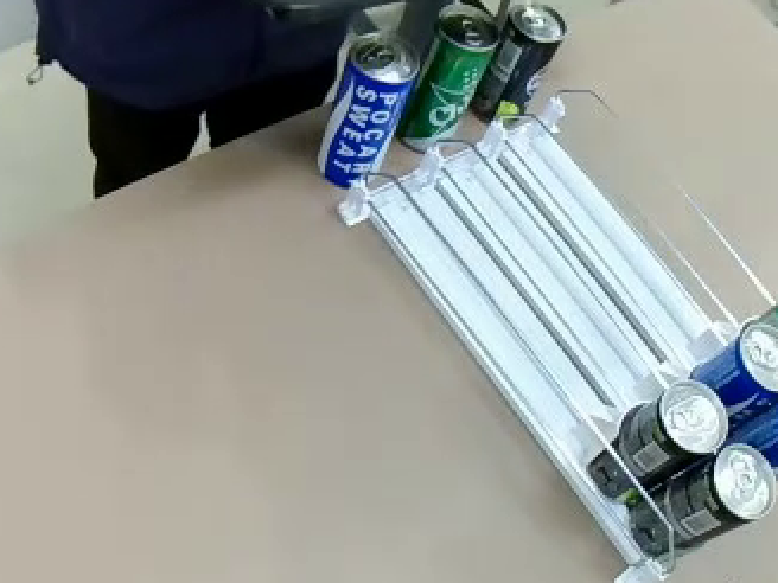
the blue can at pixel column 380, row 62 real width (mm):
48
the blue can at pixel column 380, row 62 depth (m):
0.592
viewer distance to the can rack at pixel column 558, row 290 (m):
0.703
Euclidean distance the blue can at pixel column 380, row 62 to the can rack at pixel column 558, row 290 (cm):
23.8
